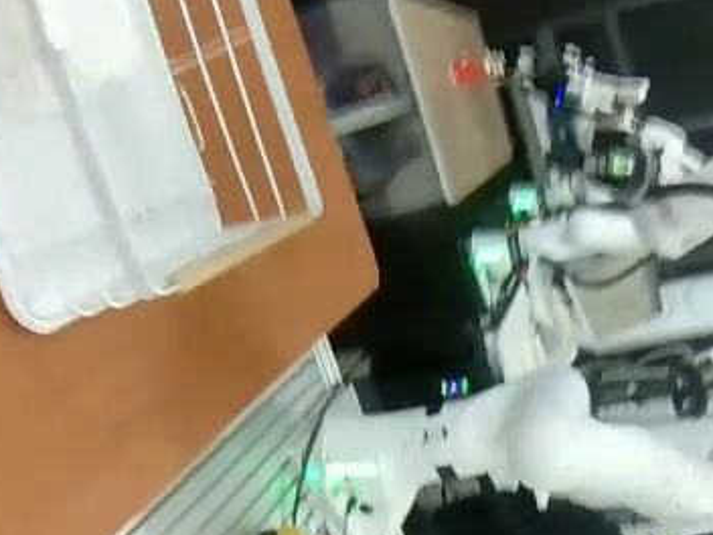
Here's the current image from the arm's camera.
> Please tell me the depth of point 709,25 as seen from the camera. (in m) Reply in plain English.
Point 709,25 has a depth from the camera of 4.155 meters.
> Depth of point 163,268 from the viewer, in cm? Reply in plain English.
The depth of point 163,268 is 68.8 centimeters.
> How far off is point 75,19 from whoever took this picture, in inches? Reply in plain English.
From the lens, point 75,19 is about 25.4 inches away.
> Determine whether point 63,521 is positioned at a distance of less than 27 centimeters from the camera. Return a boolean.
false
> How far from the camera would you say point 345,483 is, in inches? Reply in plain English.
Point 345,483 has a depth from the camera of 40.4 inches.
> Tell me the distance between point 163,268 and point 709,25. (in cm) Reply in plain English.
The distance of point 163,268 from point 709,25 is about 450.9 centimeters.
